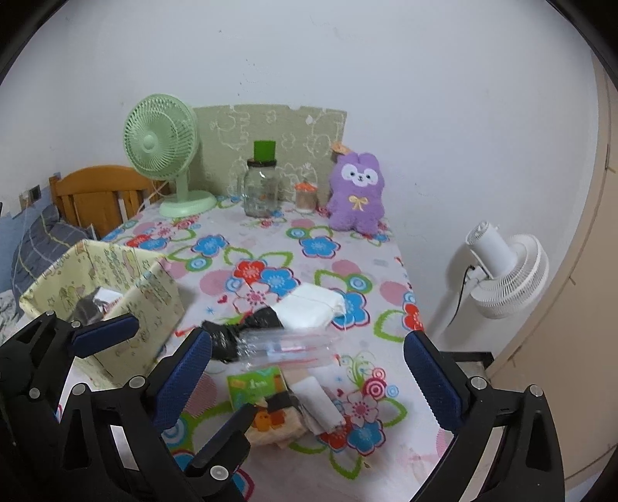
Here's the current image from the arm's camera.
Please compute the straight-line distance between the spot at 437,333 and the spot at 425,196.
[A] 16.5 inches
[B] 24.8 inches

B

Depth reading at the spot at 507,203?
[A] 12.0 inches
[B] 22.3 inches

B

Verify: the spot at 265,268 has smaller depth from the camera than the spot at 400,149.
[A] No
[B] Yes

B

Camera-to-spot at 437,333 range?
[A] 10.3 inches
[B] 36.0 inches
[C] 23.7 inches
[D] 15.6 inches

B

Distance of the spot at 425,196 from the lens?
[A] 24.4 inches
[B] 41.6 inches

A

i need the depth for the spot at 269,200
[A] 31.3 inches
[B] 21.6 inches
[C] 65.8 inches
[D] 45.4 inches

B

